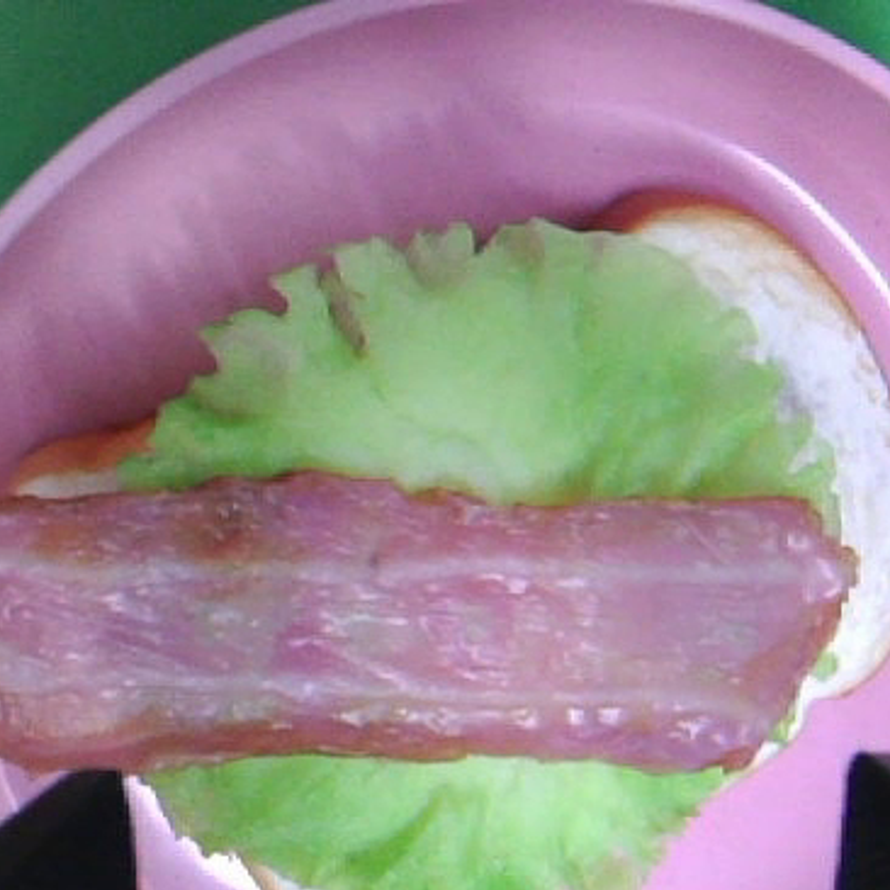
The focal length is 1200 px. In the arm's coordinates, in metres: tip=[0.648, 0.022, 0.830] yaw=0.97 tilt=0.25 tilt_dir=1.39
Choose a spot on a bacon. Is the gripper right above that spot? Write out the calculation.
Bacon: at (300, 614)
Where the gripper would land: (378, 630)
Offset right in the picture ~ -0.012 m
Offset up in the picture ~ 0.004 m
Picture right, in the arm's axes = (cos(yaw), sin(yaw)) = (cos(0.97), sin(0.97)) = (0.565, 0.825)
Picture up, in the arm's axes = (-sin(yaw), cos(yaw)) = (-0.825, 0.565)
Move = offset right * picture right + offset up * picture up = -0.012 * (0.565, 0.825) + 0.004 * (-0.825, 0.565) = (-0.010, -0.008) m
Target = tip + move = (0.648, 0.022) + (-0.010, -0.008) = (0.638, 0.014) m
Distance to move = sqrt((-0.010)**2 + (-0.008)**2) = 0.013 m
Lined up (within 0.02 m)? 0.013 < 0.02, so yes
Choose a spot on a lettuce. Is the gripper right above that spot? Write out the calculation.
Lettuce: at (553, 363)
Where the gripper would land: (378, 630)
Offset right in the picture ~ 0.028 m
Offset up in the picture ~ 0.039 m
Picture right, in the arm's axes = (cos(yaw), sin(yaw)) = (cos(0.97), sin(0.97)) = (0.565, 0.825)
Picture up, in the arm's axes = (-sin(yaw), cos(yaw)) = (-0.825, 0.565)
Move = offset right * picture right + offset up * picture up = 0.028 * (0.565, 0.825) + 0.039 * (-0.825, 0.565) = (-0.016, 0.045) m
Target = tip + move = (0.648, 0.022) + (-0.016, 0.045) = (0.632, 0.067) m
Distance to move = sqrt((-0.016)**2 + 0.045**2) = 0.048 m
Lined up (within 0.02 m)? 0.048 >= 0.02, so no
